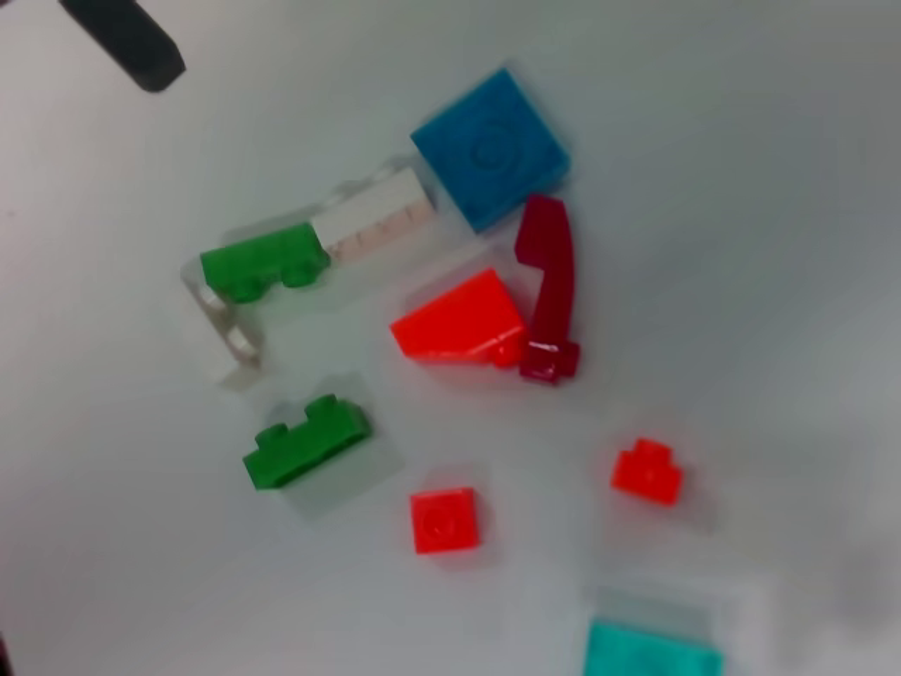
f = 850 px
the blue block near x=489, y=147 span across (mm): 31
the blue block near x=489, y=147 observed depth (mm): 232
